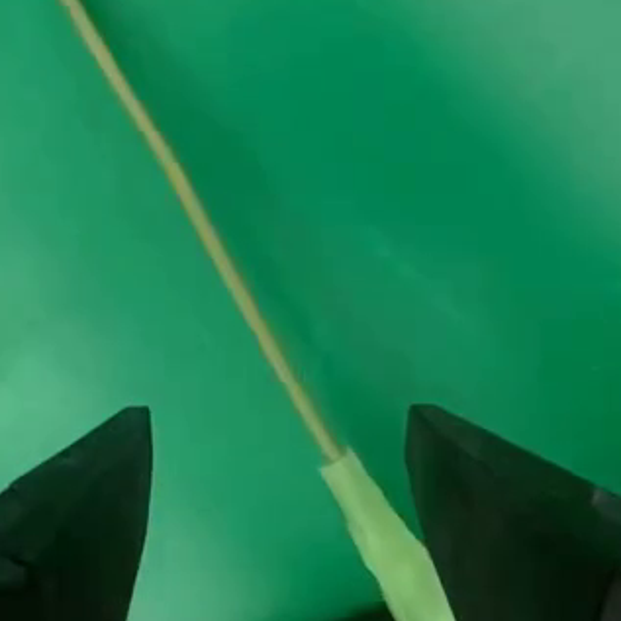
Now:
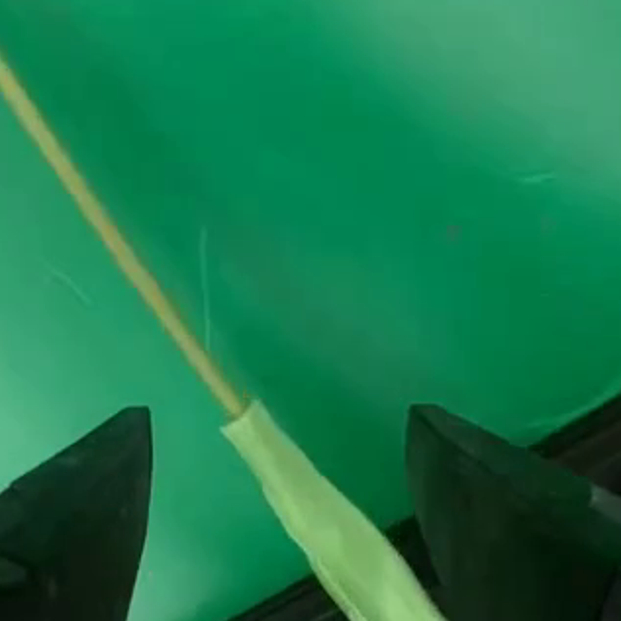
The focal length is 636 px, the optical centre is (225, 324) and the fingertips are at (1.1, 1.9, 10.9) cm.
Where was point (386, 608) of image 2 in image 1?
out of view
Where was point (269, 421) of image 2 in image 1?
[360, 466]
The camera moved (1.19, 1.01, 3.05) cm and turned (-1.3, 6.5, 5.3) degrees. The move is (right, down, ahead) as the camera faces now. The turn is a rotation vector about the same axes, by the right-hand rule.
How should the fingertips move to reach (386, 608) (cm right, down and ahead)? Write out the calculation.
In image 1: out of view, so can't triangulate
Depth ≈ 14.8 cm
Right of the camera = (x − centre x) × depth ÷ focal length = (386 − 225) × 14.8 ÷ 636 = 3.7 cm
Down from the camera = (y − centre y) × depth ÷ focal length = (608 − 324) × 14.8 ÷ 636 = 6.6 cm
Offset = (right, down, depth) − fingertips = (3.7, 6.6, 14.8) − (1.1, 1.9, 10.9) = (2.6, 4.7, 3.9) cm
Between the fingers? no
